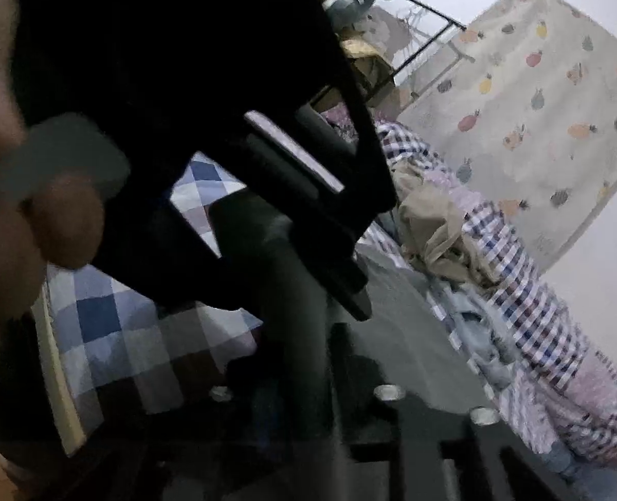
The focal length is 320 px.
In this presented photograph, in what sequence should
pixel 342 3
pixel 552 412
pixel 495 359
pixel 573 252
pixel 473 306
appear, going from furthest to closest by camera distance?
pixel 342 3 → pixel 573 252 → pixel 552 412 → pixel 473 306 → pixel 495 359

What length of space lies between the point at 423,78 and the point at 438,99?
165 millimetres

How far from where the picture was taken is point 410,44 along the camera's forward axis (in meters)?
1.495

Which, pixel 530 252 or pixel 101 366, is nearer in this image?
pixel 101 366

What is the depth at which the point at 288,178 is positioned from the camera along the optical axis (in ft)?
0.296

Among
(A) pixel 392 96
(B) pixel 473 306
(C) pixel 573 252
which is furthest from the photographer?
(A) pixel 392 96

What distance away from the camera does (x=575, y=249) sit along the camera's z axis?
103.5 cm

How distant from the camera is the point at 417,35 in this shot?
1.463 metres

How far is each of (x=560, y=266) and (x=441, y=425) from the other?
1.477m

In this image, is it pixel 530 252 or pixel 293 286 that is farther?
pixel 530 252

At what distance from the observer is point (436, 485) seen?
47 millimetres

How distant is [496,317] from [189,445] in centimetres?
53.7

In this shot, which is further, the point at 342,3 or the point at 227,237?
the point at 342,3

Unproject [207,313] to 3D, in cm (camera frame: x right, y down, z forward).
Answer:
(-5.5, 3.5, 16.5)

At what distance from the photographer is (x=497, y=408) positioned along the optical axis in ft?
1.161

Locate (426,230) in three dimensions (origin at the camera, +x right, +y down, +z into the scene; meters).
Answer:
(0.198, -0.033, 0.505)

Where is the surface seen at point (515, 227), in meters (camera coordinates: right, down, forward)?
(0.936, -0.103, 1.209)

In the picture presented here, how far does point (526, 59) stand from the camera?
1151 mm

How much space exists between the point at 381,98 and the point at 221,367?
174.5cm

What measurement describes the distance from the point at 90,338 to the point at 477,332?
506mm

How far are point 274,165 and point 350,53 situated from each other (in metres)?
1.529

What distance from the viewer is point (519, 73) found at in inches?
46.64

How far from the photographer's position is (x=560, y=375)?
0.675 meters
